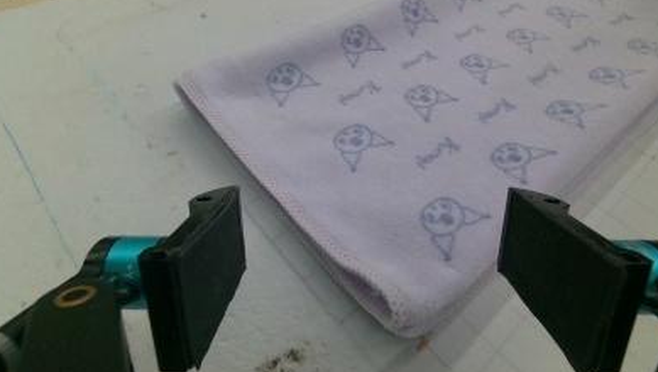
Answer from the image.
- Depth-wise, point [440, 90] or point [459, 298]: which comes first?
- Point [459, 298]
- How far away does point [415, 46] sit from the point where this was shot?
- 0.240 metres
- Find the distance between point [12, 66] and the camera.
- 0.239 metres
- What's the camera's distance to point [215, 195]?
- 0.096 metres
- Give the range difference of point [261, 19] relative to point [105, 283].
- 0.217 metres
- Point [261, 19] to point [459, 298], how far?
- 0.247 metres
